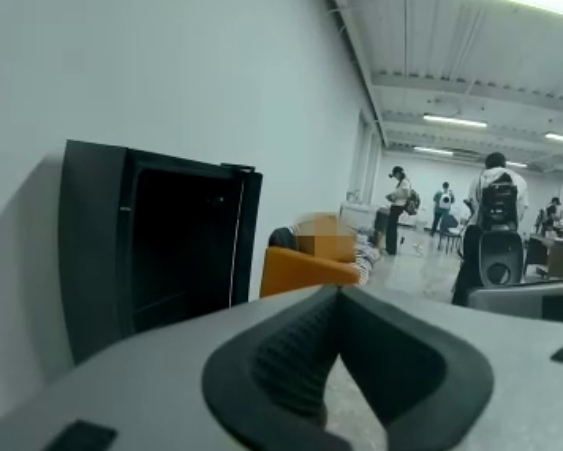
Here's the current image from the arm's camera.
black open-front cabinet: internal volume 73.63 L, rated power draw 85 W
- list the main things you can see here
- There's an open black cabinet or mini fridge, some orange seating, several people, backpacks, ceiling lights and the dark gripper up front.
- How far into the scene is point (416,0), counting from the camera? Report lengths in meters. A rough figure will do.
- 1.3 m.
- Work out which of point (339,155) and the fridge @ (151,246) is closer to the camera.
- The fridge @ (151,246) is the nearer one.
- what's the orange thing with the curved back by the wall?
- It looks like an orange chair or sofa.
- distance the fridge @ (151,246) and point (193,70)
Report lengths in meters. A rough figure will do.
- 0.7 m
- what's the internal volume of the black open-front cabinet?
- The internal volume of the black cabinet is 73.63 L.
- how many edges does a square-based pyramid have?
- A square-based pyramid has 8 edges.
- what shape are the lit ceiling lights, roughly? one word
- Rectangular
